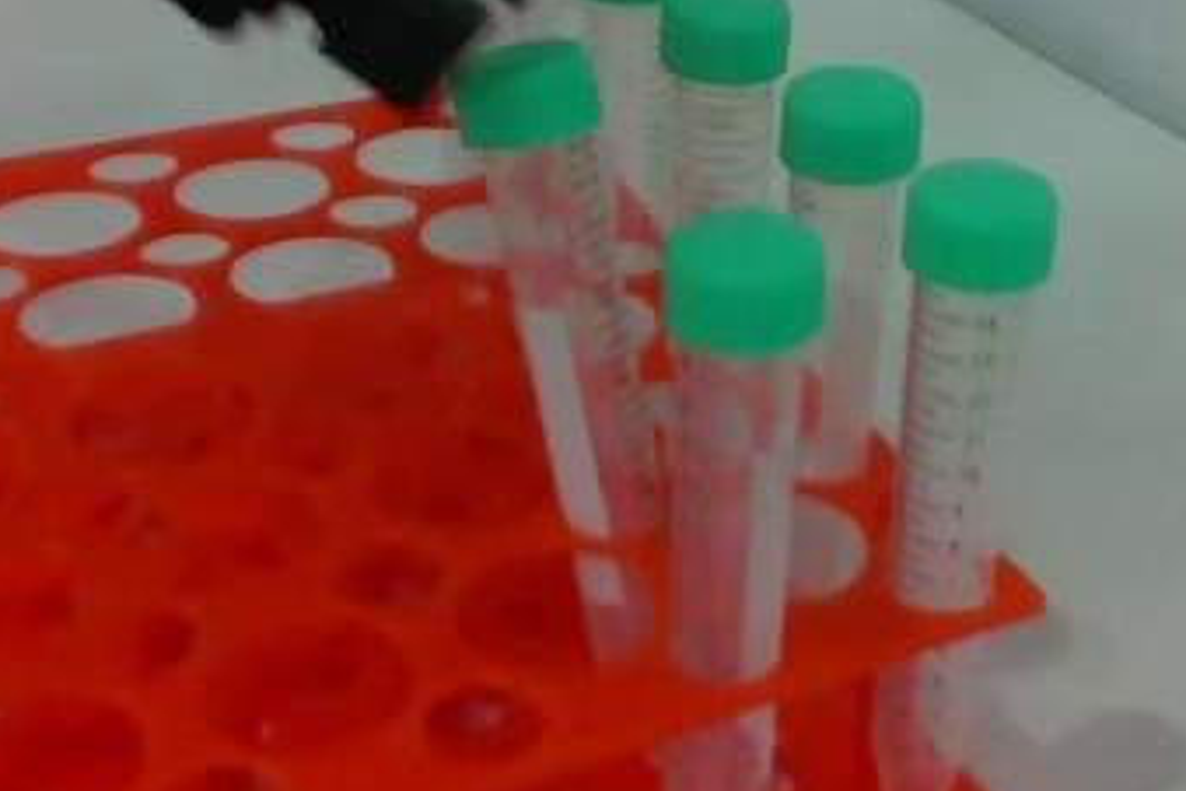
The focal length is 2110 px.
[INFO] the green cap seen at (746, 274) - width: 21 millimetres
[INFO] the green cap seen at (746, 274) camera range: 284 millimetres
